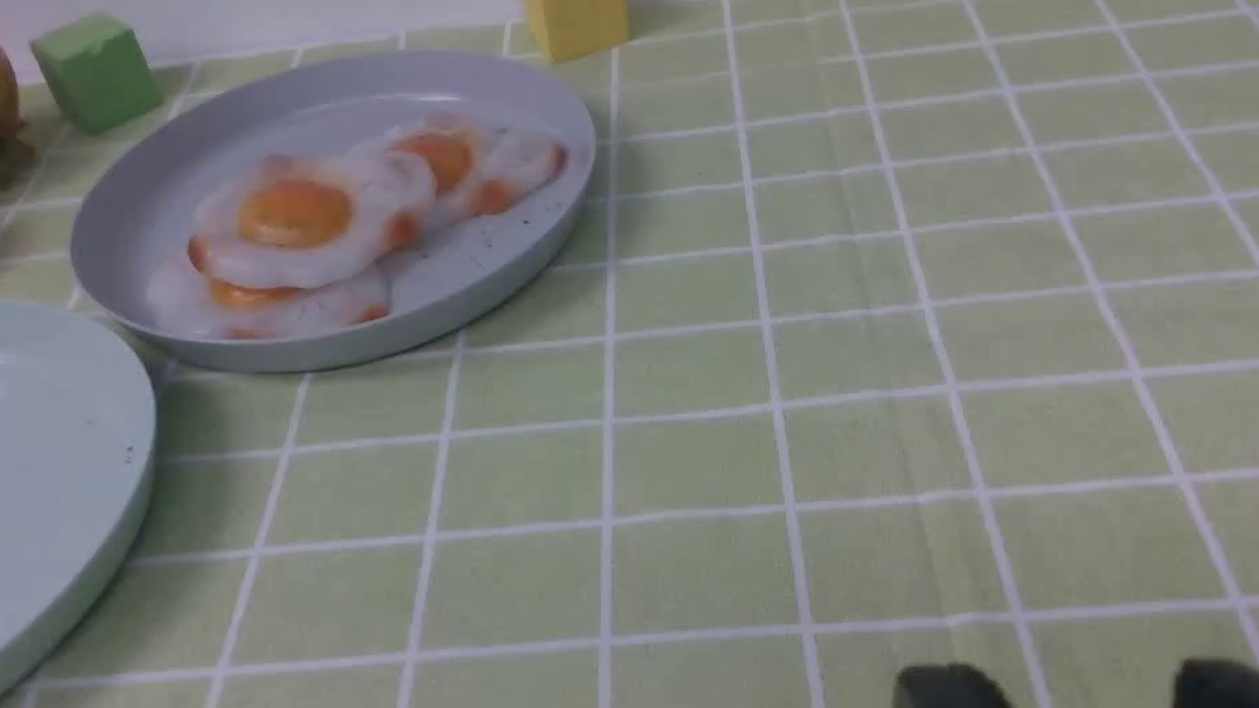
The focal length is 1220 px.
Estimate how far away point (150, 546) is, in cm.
34.0
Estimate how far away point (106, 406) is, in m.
0.381
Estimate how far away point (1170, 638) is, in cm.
27.4
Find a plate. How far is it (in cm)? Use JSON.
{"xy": [314, 110], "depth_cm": 50.1}
